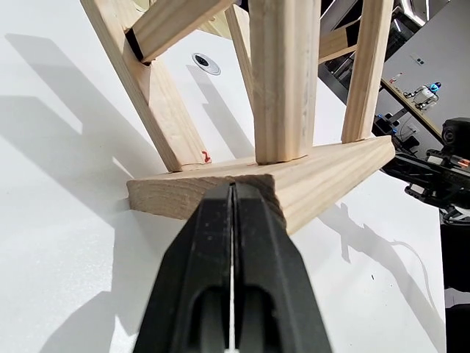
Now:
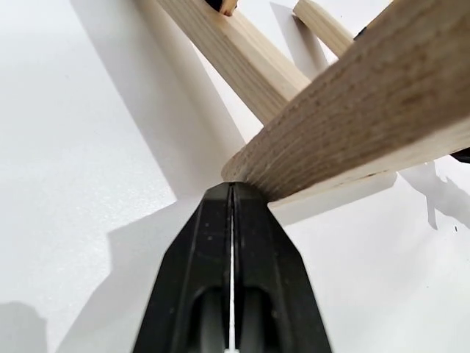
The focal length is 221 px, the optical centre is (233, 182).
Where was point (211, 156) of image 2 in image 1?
[136, 257]
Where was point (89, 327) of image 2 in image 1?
out of view
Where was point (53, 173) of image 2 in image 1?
out of view
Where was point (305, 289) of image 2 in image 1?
on the gripper
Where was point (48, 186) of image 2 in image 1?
out of view
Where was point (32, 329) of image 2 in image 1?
out of view
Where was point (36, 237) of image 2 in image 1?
out of view
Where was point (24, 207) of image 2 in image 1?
out of view
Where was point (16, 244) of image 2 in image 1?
out of view
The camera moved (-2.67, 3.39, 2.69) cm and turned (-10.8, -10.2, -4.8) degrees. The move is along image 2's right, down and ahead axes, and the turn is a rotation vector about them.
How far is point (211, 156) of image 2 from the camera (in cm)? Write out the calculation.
Match in image 1: (136, 257)
Lens distortion: small
With the camera's turn undone = (136, 257) rotated by (10.8, 10.2, 4.8) degrees = (179, 204)
Parallax in y = 204 - 156 = 48 px
Pixels from centre = 204 - 182 = 22 px
Depth = (focal length * move down - pixels from centre * move ahead) / parallax = (221 * 3.39 - 22 * 2.69) / 48 = (749.19 - 59.18) / 48 = 690.01 / 48 = 14.4 cm
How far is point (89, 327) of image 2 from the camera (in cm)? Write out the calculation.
Match in image 1: out of view, so can't triangulate
Depth ≈ 8.9 cm
